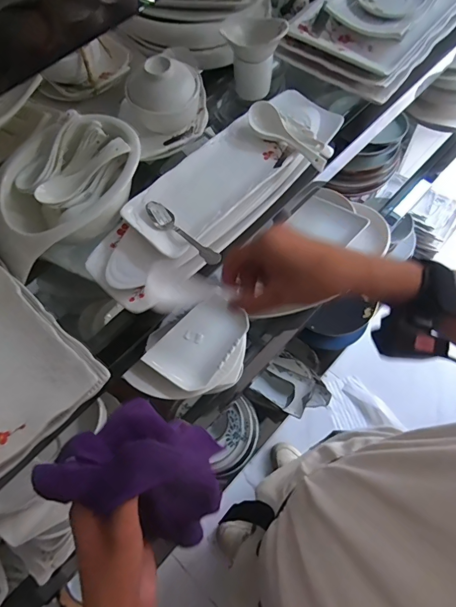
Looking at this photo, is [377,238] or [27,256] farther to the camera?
[377,238]

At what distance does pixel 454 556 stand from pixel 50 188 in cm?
54.4

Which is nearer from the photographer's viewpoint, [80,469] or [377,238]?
[80,469]

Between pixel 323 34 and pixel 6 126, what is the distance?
23.04 inches

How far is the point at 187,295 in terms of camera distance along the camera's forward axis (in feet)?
1.196

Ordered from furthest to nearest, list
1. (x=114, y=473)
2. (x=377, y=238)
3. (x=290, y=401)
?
(x=290, y=401) > (x=377, y=238) > (x=114, y=473)

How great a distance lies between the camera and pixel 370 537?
0.894 feet

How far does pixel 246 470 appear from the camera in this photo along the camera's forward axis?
4.505 feet

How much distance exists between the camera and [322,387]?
4.188 ft

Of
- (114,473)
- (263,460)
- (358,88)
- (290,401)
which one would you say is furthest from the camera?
(263,460)

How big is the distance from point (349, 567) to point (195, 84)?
0.619 m

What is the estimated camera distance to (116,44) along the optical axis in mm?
699

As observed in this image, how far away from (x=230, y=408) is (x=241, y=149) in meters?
0.754

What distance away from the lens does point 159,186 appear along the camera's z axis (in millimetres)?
557

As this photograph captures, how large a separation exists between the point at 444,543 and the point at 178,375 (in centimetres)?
50.7

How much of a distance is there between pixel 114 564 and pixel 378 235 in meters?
0.803

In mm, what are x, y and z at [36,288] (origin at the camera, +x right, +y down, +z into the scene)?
(-442, -36, 893)

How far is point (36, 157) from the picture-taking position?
54.6 cm

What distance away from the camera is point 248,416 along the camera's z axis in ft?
3.761

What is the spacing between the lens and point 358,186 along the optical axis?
1.011 meters

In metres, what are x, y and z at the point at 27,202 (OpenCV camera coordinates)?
(-0.286, -0.144, 0.548)

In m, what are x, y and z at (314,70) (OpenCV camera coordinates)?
(0.154, -0.416, 0.688)
